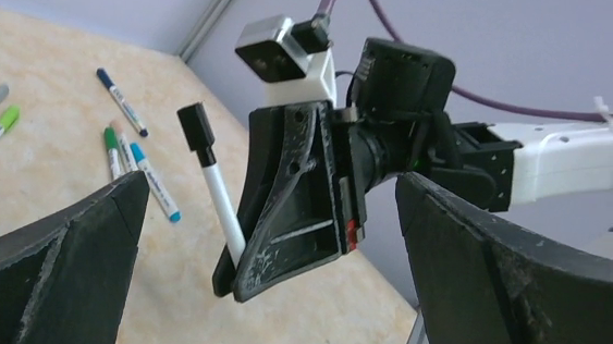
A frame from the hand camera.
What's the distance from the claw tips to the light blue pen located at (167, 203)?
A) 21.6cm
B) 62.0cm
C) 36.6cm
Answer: C)
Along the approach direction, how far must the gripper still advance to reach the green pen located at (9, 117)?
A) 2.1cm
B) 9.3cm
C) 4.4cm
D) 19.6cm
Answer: D)
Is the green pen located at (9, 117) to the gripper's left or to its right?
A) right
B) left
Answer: B)
